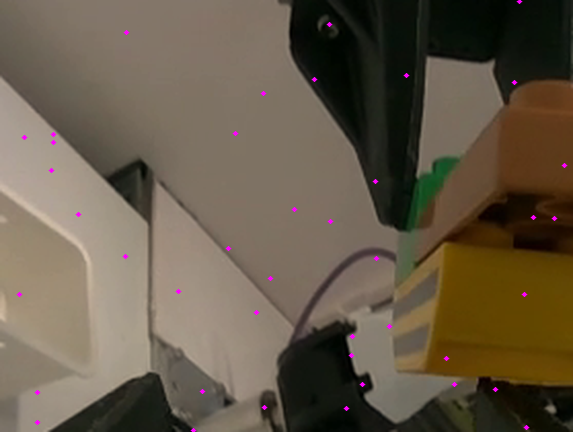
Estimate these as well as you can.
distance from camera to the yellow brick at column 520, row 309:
4.6 inches.
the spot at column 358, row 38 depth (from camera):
7.8 inches.
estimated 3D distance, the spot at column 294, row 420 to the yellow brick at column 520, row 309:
17.4 inches.
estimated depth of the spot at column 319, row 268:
35.7 inches.
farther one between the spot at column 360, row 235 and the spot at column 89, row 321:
The spot at column 360, row 235.
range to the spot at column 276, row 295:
36.6 inches.
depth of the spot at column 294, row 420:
21.3 inches.
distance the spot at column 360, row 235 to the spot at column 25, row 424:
19.1 inches.
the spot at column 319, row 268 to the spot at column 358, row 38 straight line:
28.2 inches.
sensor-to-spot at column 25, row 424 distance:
18.6 inches.
